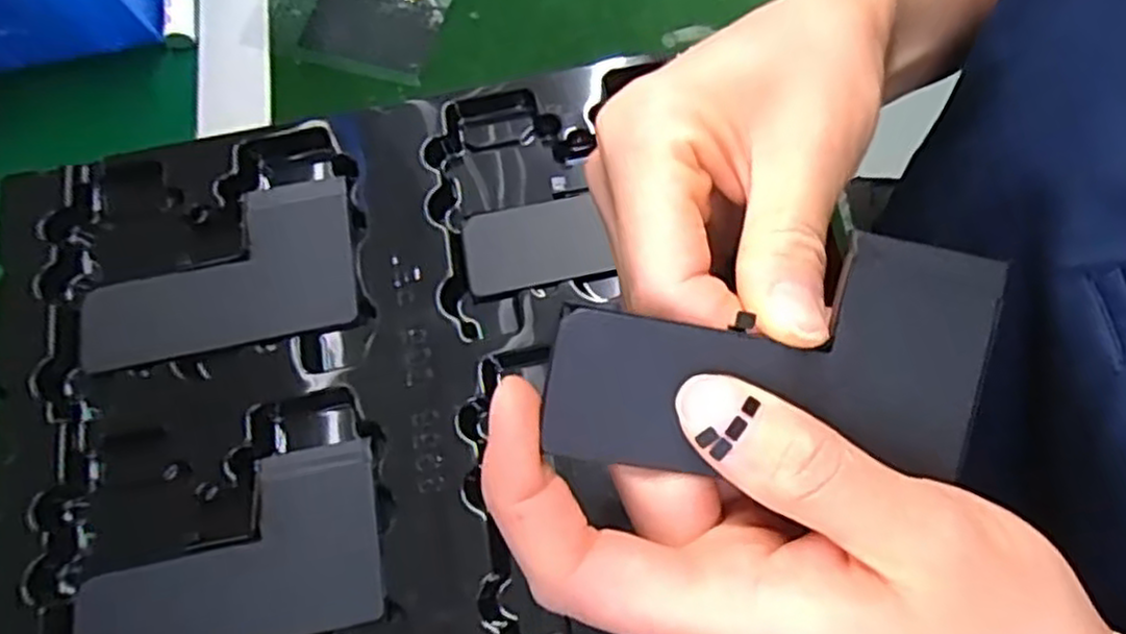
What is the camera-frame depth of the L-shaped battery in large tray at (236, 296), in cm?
27.4
